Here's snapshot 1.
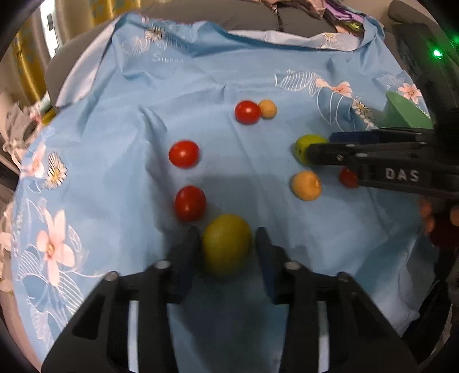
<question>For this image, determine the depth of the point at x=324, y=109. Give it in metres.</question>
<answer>0.222 m</answer>
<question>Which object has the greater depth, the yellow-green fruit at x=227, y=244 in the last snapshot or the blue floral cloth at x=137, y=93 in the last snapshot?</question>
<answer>The blue floral cloth</answer>
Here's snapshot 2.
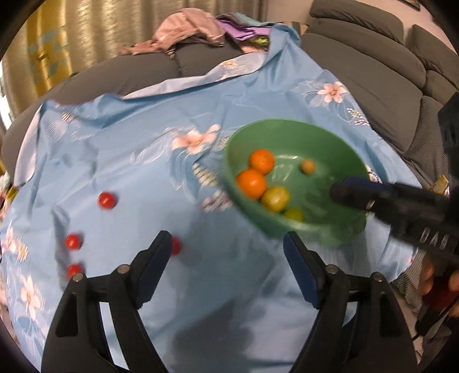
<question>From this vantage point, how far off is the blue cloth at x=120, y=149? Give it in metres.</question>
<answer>0.326 m</answer>
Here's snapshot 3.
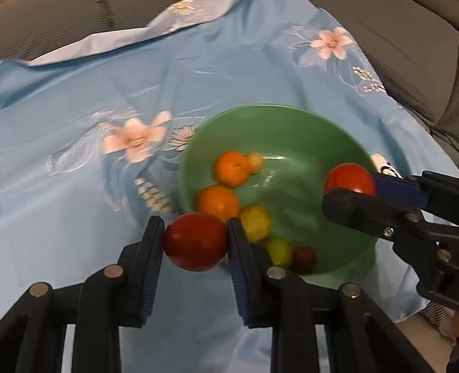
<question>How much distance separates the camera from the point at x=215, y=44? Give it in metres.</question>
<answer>0.513 m</answer>
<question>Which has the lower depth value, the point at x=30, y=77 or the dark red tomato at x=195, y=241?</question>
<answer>The dark red tomato at x=195, y=241</answer>
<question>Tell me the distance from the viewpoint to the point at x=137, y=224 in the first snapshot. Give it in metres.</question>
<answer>0.120 m</answer>
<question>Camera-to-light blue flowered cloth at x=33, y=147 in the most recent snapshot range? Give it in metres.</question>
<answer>0.287 m</answer>
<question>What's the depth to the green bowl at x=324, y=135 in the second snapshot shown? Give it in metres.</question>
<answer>0.257 m</answer>
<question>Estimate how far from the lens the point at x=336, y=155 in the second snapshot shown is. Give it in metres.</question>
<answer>0.250 m</answer>
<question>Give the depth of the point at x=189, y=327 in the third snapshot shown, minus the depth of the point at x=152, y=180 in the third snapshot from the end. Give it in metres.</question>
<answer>0.069 m</answer>
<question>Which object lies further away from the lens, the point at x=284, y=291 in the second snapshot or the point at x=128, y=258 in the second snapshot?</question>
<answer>The point at x=128, y=258 in the second snapshot</answer>
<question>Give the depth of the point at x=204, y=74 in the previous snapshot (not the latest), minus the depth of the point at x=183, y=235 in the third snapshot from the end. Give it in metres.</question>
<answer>0.390 m</answer>
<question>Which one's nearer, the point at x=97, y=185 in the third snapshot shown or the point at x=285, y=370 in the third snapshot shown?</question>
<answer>The point at x=285, y=370 in the third snapshot shown</answer>
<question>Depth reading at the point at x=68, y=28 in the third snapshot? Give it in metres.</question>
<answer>0.380 m</answer>
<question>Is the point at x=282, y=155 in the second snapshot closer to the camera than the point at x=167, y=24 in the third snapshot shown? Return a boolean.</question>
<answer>True</answer>
